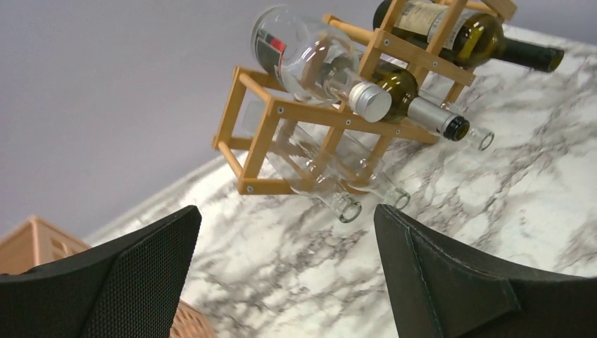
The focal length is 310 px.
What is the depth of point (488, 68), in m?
0.609
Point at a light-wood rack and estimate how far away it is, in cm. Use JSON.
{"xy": [382, 44], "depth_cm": 35.6}
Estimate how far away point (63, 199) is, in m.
0.602
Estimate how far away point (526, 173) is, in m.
0.439
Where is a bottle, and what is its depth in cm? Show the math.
Location: (297, 42)
Endpoints: (305, 102), (338, 29)
Apparent size = sqrt((338 - 305)**2 + (102 - 29)**2) = 80 px
Actual size ~ 8.9 cm
Distance = focal length * actual size / apparent size = 310 * 8.9 / 80 = 34.5 cm
